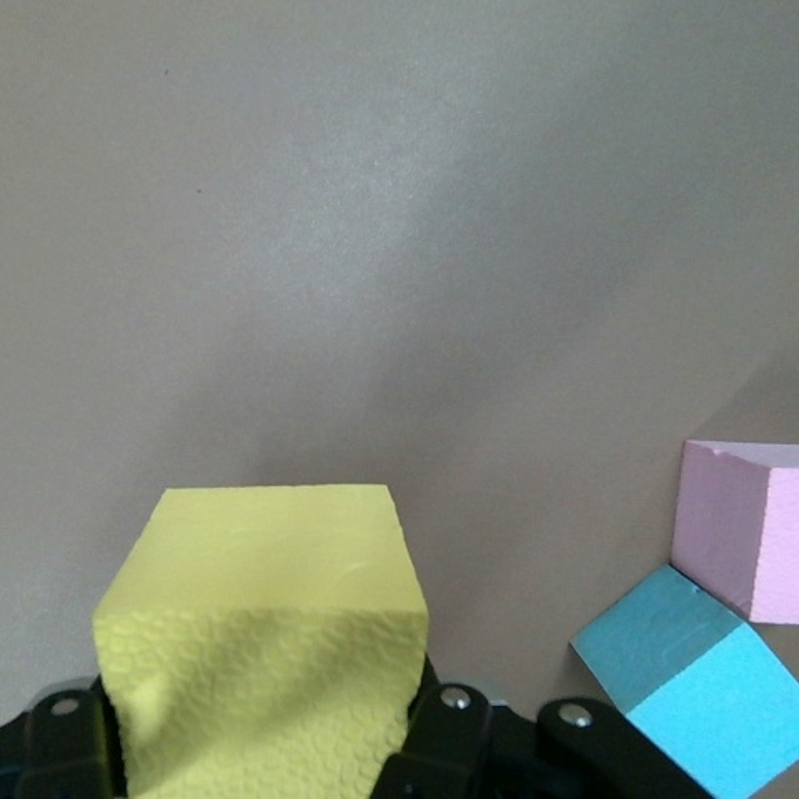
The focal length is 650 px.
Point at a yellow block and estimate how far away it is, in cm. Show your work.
Location: (260, 623)
Endpoints: (95, 641), (425, 641)
Span in pixels = 425 - 95 = 330 px
Actual span ≈ 5.9 cm
Distance = focal length * actual span / span in pixels = 650 * 5.9 / 330 = 11.6 cm
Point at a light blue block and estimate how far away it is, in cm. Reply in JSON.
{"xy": [678, 661], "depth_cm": 25.2}
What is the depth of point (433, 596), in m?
0.30
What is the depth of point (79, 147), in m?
0.28
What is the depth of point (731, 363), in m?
0.29
